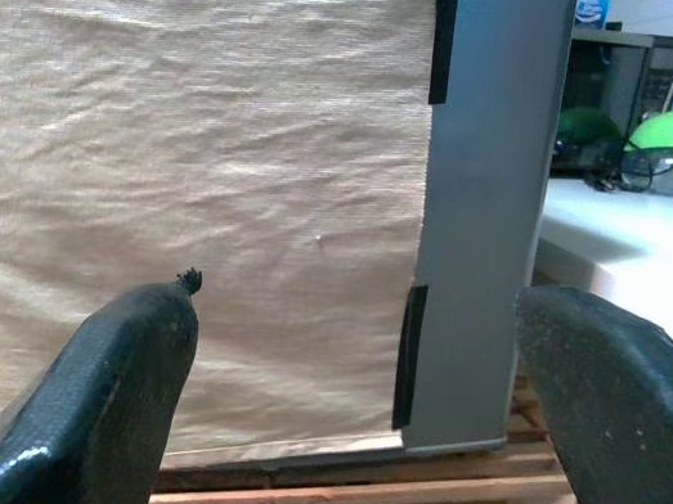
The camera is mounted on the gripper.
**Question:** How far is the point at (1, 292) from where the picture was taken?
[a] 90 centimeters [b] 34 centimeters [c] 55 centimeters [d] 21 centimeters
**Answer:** b

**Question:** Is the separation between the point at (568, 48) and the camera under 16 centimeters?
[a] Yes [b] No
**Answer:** b

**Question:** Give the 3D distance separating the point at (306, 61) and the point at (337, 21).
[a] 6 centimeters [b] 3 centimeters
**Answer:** b

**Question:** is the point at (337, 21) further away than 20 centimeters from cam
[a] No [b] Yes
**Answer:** b

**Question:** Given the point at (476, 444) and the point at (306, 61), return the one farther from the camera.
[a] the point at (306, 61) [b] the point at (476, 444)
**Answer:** b

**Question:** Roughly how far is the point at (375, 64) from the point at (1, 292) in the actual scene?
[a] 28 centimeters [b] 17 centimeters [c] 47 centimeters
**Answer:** a

